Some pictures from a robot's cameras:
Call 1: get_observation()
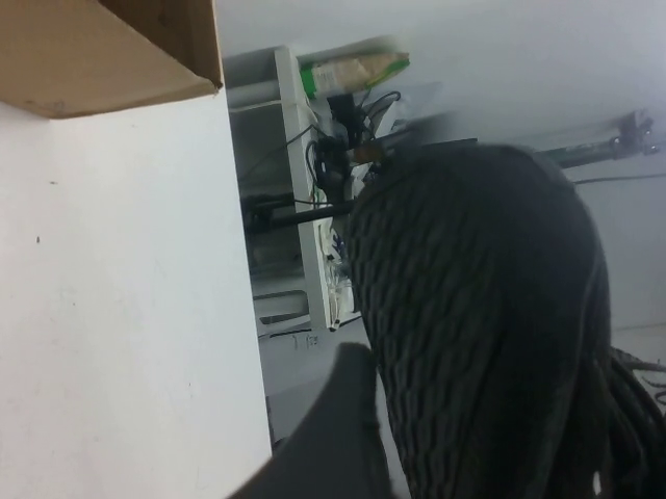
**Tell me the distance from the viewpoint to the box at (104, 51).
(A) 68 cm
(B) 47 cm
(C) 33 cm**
C

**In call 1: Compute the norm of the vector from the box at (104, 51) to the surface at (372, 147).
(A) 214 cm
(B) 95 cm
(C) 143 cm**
C

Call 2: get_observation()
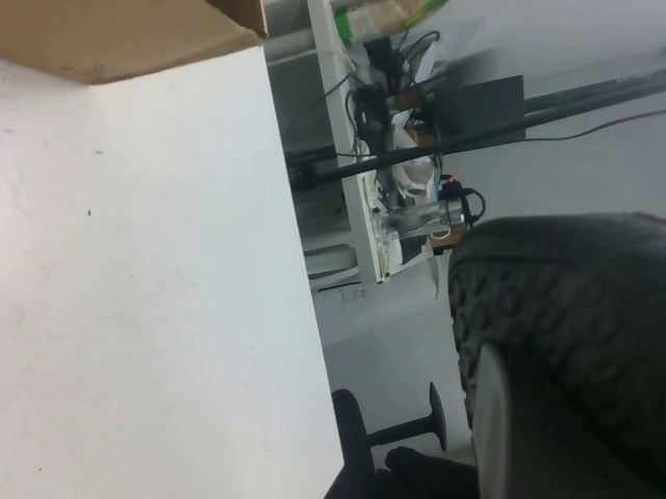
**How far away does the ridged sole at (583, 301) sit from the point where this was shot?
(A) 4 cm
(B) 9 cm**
B

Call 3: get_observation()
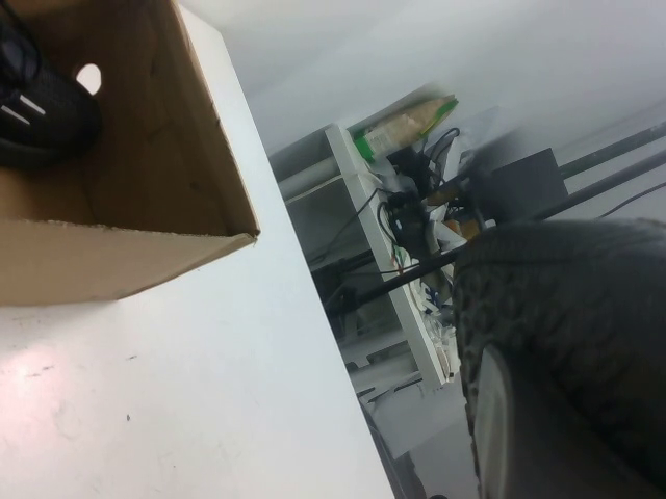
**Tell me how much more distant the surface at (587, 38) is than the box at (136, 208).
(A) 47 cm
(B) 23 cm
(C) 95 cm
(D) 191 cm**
C

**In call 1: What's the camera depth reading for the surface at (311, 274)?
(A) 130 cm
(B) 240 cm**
A

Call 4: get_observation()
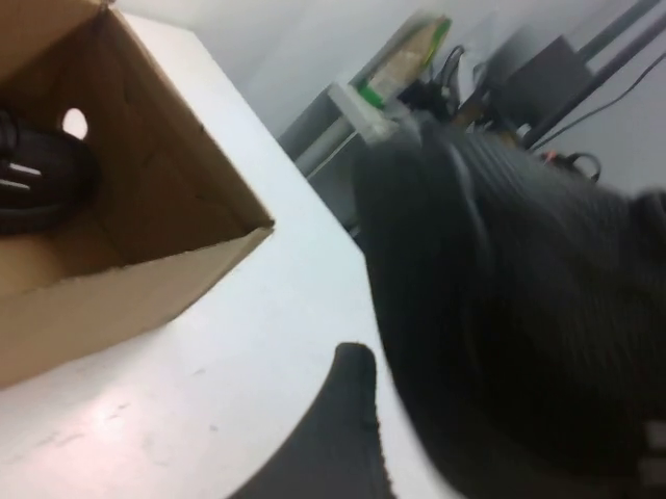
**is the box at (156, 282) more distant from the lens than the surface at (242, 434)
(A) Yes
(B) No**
B

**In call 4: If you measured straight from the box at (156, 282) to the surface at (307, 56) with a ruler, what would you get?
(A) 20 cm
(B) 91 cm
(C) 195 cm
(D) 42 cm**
B

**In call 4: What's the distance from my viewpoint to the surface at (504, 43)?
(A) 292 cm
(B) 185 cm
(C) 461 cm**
B

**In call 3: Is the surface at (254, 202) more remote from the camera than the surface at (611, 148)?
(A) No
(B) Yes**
A

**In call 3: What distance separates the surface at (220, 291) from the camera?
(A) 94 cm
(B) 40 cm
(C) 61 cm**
C

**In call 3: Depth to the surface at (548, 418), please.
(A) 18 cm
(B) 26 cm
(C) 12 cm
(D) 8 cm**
D

